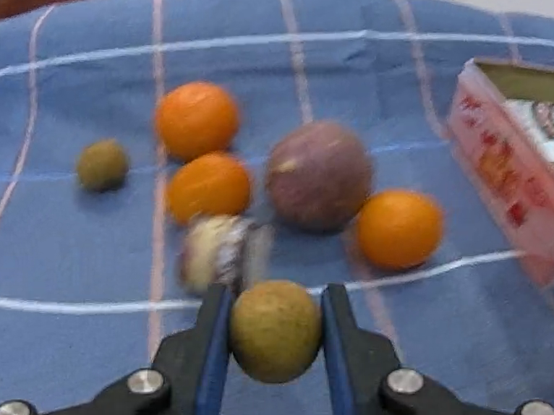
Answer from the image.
Query: Suppose the lens is sharp at the distance of the small greenish-brown fruit at [274, 330]. Is the large purple-brown round fruit at [318, 176] blurry from being behind the focus or in front of the focus?
Result: behind the focus
Query: If a depth map placed the small greenish-brown fruit at [274, 330] at the distance where the large purple-brown round fruit at [318, 176] really is, would the mapped distance for the small greenish-brown fruit at [274, 330] be too low or too high?
Result: too high
